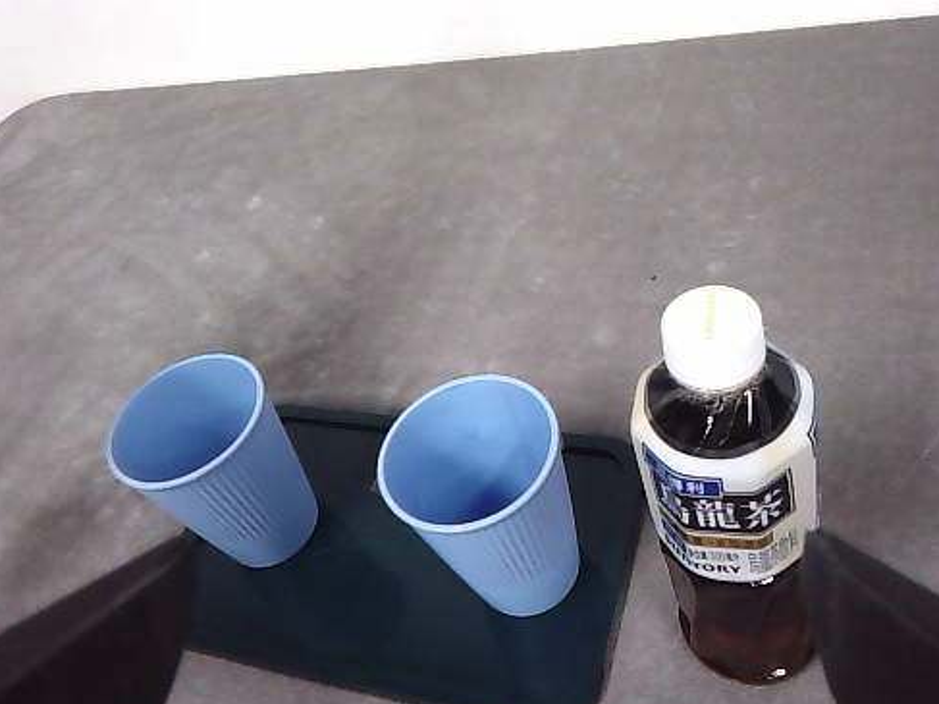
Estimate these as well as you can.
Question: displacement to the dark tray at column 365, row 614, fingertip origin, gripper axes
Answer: Go 7.0cm to the left, 21.9cm down and 26.9cm forward.

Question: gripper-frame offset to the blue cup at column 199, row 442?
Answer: The fingertips will meet the blue cup at column 199, row 442 after a gripper-frame move of 16.4cm to the left, 14.7cm down and 32.2cm forward.

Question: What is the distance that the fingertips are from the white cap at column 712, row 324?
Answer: Around 15.8cm, I'd say.

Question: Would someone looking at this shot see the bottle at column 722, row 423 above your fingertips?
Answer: Yes.

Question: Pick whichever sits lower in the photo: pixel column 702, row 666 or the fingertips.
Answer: Pixel column 702, row 666 is lower in the photo.

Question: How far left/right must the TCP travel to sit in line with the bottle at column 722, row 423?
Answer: Approximately 6.9cm to the right.

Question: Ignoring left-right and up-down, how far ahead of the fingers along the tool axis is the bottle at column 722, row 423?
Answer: I'd say 14.1cm.

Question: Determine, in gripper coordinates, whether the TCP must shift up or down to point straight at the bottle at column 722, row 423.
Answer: For pointing at the bottle at column 722, row 423, the required vertical shift in the gripper's own frame is down.

